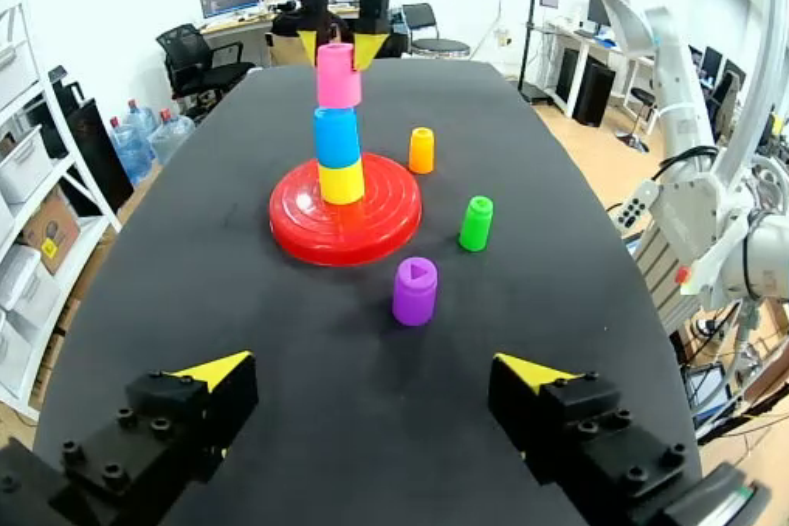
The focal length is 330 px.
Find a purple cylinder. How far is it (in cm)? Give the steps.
Pixel: (416, 280)
Edge pixels: (394, 289), (435, 293)
Size in the image = √((435 − 394)² + (293 − 289)²) = 41 px
Physical size ≈ 3.2 cm
Distance = focal length × physical size / size in the image = 330 × 3.2 / 41 = 25.8 cm
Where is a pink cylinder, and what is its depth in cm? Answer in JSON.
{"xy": [337, 78], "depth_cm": 25.4}
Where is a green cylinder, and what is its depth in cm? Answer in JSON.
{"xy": [478, 216], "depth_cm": 29.4}
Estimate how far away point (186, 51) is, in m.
1.938
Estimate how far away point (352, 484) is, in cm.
17.9
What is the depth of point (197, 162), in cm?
47.7
